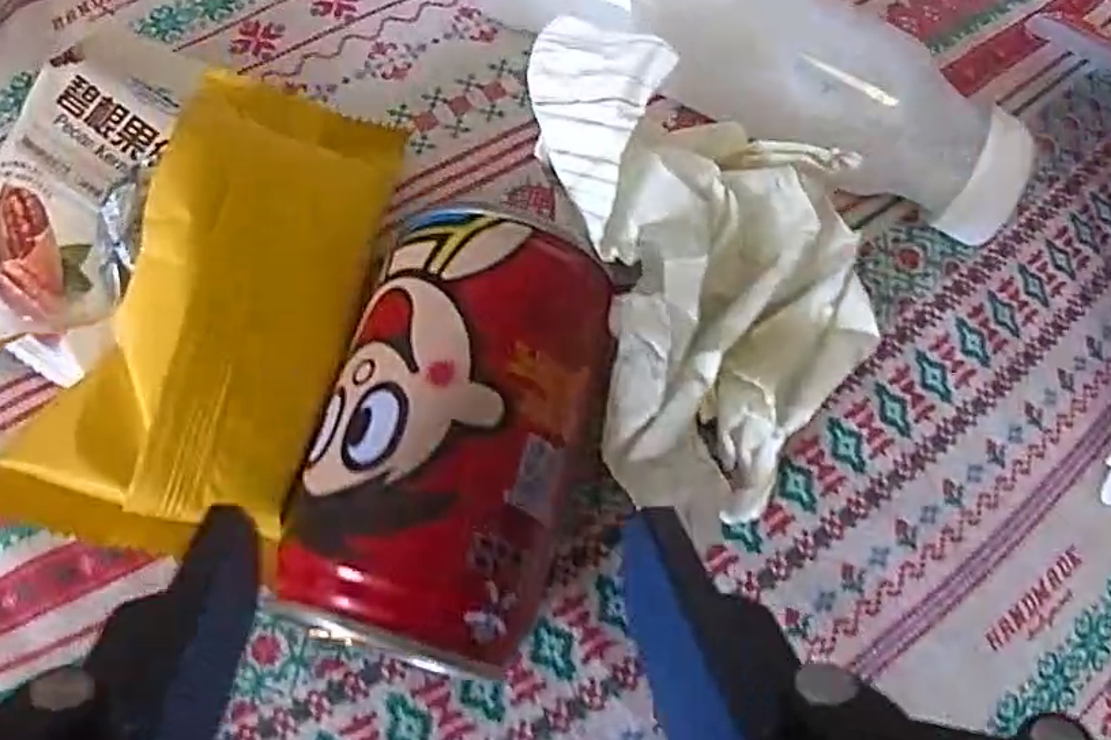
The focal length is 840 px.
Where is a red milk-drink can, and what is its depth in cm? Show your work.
Position in the image: (460, 410)
Edges: (386, 648), (515, 217)
Size in the image = sqrt((515 - 386)**2 + (648 - 217)**2) = 450 px
Actual size ~ 8.5 cm
Depth = focal length * actual size / size in the image = 840 * 8.5 / 450 = 15.9 cm
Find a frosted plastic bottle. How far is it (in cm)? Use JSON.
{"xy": [771, 53], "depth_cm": 19.3}
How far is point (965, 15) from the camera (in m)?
0.25
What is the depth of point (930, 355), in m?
0.20
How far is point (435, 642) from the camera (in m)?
0.14
